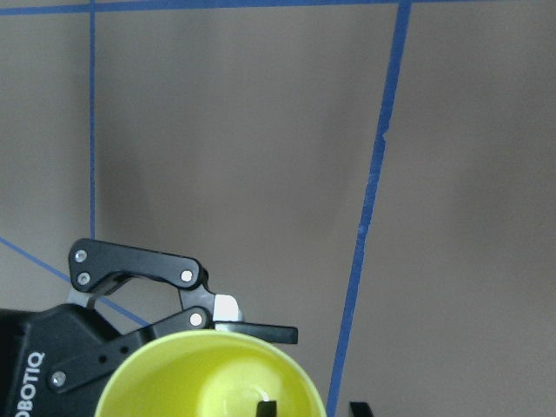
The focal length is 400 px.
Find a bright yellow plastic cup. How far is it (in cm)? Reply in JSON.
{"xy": [197, 373], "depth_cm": 17.2}
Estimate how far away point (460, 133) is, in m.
0.29
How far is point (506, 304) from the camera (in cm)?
29.4
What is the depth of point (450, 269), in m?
0.31
